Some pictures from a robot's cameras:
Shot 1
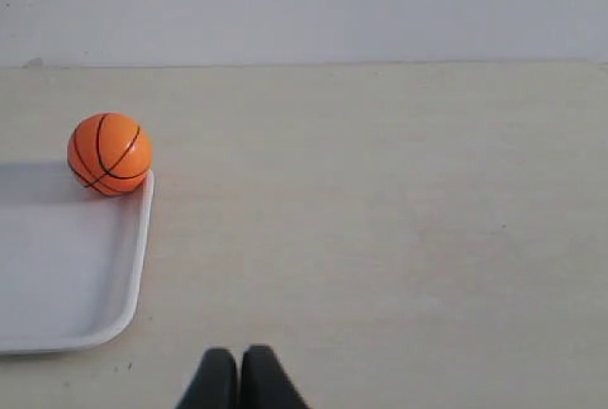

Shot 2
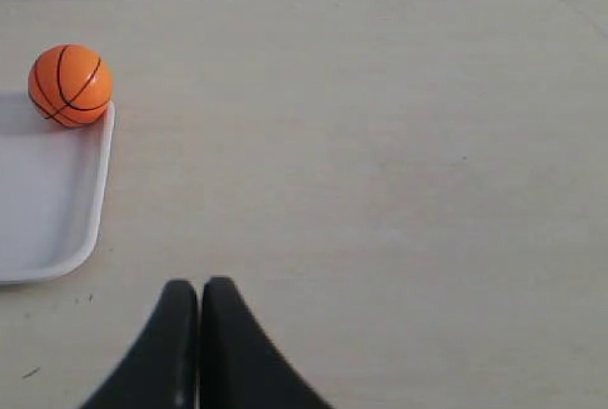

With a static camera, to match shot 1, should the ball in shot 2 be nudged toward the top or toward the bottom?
Toward the bottom.
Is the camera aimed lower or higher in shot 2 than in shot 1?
Lower.
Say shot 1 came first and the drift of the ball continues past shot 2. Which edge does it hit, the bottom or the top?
The top.
